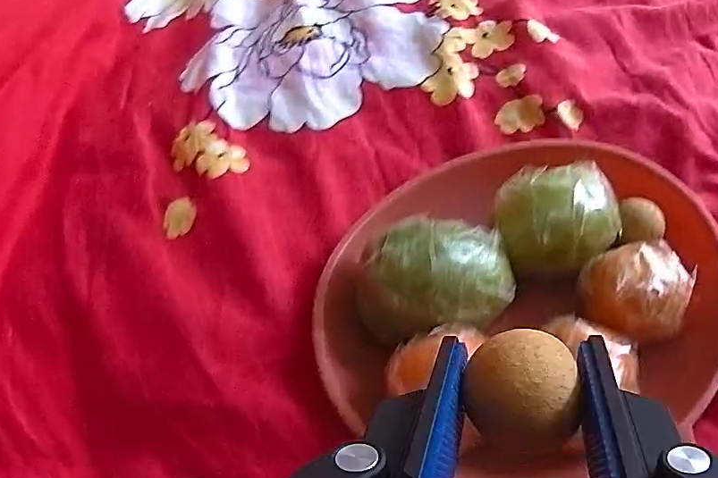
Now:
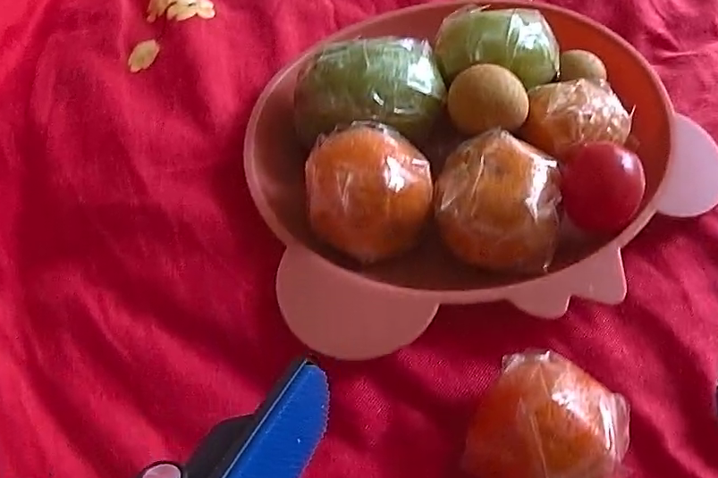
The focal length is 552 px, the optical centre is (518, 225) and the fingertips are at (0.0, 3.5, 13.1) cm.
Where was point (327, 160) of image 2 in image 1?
[411, 374]
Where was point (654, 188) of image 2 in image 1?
out of view
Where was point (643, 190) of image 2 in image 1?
[710, 362]
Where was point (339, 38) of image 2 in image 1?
[393, 208]
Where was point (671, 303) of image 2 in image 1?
out of view
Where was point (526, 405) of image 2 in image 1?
out of view
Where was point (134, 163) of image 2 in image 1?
[196, 354]
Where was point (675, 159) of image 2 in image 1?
out of view
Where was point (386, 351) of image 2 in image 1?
out of view
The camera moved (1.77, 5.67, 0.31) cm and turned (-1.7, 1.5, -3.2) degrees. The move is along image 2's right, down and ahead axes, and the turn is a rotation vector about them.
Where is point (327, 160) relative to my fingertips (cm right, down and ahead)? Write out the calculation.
In image 1: (411, 374)
Lens distortion: small
Corrected for the turn = (411, 374) rotated by (1.7, -1.5, 3.2) degrees = (389, 351)
Shift in y = 351 - 160 = 191 px
Pixels from centre = 351 - 225 = 126 px
Depth = (focal length * move down - pixels from centre * move ahead) / shift = (552 * 5.67 - 126 * 0.31) / 191 = (3129.84 - 39.06) / 191 = 3090.78 / 191 = 16.2 cm
Right of the camera: about -5.9 cm
Down from the camera: about -2.0 cm
From the fingertips = (right, down, depth) - fingertips = (-5.9, -2.0, 16.2) - (0.0, 3.5, 13.1) = (-5.9, -5.5, 3.1) cm
Between the fingers? no
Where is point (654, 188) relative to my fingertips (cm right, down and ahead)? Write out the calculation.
In image 1: out of view, so can't triangulate
Depth: about 18.2 cm
Right of the camera = (x - centre x) * depth / focal length = (654 - 518) * 18.2 / 552 = 4.5 cm
Down from the camera = (y - centre y) * depth / focal length = (188 - 225) * 18.2 / 552 = -1.2 cm
From the fingertips = (right, down, depth) - fingertips = (4.5, -1.2, 18.2) - (0.0, 3.5, 13.1) = (4.5, -4.7, 5.1) cm
Between the fingers? no
